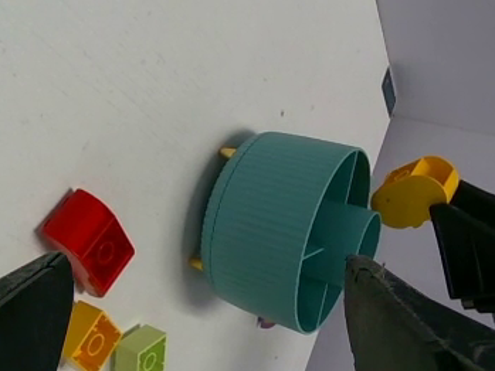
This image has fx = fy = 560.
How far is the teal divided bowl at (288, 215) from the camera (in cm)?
40.6
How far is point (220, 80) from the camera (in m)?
0.41
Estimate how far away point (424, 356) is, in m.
0.09
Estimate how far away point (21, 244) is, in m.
0.28
